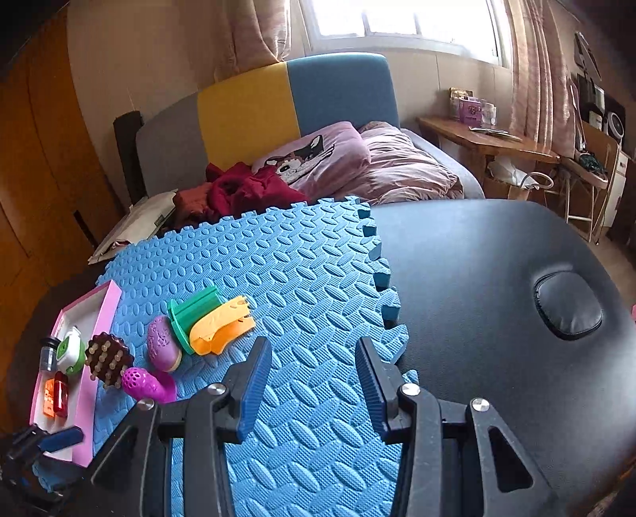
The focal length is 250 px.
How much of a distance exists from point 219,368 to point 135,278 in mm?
282

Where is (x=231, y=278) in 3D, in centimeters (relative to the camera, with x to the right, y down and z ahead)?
(-10.2, 0.2, 29.5)

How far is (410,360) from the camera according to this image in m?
0.186

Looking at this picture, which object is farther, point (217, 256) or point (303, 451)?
point (217, 256)

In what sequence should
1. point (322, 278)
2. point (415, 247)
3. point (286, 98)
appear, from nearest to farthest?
point (322, 278)
point (415, 247)
point (286, 98)

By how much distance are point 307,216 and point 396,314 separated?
0.717ft

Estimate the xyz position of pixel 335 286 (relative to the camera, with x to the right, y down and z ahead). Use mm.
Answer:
(24, 9, 257)

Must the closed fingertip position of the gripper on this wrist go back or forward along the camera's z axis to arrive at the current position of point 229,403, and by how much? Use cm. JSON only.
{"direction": "back", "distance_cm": 5.6}

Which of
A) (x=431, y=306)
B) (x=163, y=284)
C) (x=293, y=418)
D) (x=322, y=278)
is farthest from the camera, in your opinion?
(x=163, y=284)

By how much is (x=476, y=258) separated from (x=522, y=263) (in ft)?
0.269

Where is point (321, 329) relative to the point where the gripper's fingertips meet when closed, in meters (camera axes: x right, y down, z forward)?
(0.007, 0.012, 0.093)

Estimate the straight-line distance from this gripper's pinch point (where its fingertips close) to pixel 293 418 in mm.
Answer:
82

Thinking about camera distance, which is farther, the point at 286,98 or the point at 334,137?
the point at 286,98

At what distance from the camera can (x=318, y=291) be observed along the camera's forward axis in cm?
25.6

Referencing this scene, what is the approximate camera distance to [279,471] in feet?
0.444

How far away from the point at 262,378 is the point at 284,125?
889mm

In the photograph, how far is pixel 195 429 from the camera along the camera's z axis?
2.24 inches

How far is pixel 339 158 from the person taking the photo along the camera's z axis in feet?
1.645

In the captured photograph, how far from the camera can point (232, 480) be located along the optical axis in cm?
13.0

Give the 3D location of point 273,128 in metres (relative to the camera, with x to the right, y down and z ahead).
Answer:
(-0.142, -0.544, 0.761)

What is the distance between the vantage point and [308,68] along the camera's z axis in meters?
0.642

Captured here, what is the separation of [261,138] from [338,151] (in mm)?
420

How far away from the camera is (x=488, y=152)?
563 mm

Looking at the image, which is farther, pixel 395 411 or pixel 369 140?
pixel 369 140

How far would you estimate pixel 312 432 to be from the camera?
15.7 cm

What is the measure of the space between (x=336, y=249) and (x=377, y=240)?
2.17 inches

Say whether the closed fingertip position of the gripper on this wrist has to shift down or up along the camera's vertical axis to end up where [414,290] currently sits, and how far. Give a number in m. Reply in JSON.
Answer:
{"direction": "up", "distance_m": 0.024}
